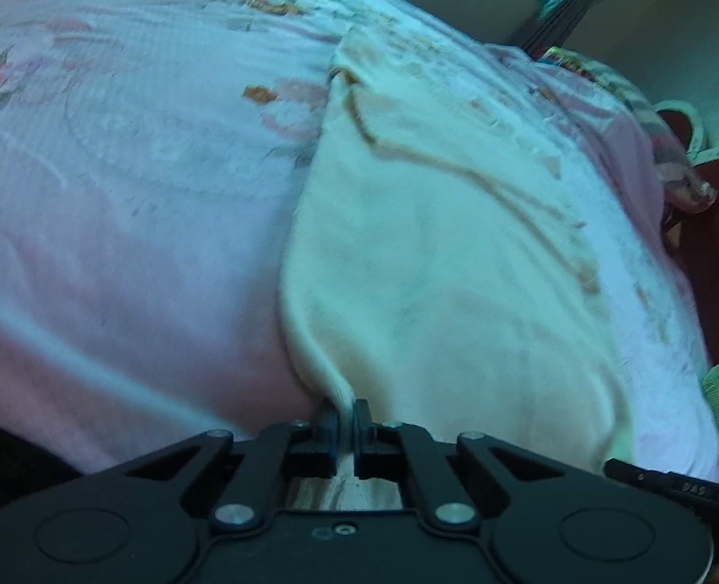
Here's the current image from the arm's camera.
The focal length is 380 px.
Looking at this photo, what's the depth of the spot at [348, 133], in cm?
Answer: The spot at [348, 133] lies at roughly 28.1 cm from the camera.
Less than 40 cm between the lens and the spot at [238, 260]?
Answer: Yes
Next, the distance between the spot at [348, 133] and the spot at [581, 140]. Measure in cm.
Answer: The Euclidean distance from the spot at [348, 133] to the spot at [581, 140] measures 89.0 cm.
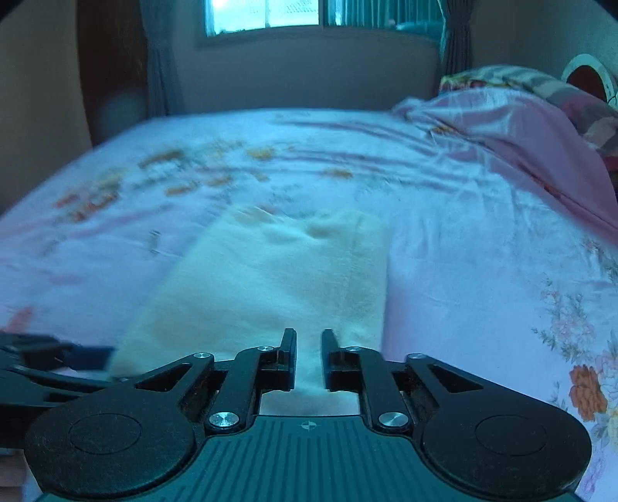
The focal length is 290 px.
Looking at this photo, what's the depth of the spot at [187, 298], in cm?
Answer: The spot at [187, 298] lies at roughly 21.2 cm from the camera.
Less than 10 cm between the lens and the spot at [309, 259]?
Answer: No
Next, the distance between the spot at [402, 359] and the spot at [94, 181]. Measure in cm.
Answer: The Euclidean distance from the spot at [402, 359] to the spot at [94, 181] measures 75.6 cm.
